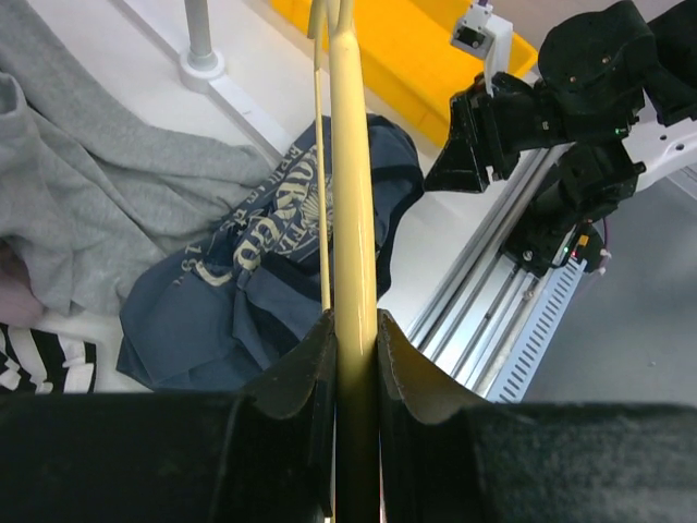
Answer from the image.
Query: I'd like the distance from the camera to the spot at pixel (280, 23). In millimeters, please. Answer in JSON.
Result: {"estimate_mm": 626}
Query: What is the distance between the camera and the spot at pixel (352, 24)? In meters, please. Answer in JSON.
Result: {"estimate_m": 0.154}
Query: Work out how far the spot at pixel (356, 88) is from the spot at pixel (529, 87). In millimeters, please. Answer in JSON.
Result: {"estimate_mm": 312}
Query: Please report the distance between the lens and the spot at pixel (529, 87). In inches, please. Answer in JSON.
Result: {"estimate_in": 15.3}
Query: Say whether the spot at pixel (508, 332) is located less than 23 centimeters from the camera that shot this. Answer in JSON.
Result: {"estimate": false}
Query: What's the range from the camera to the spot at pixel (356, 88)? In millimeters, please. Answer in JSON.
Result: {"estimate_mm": 141}
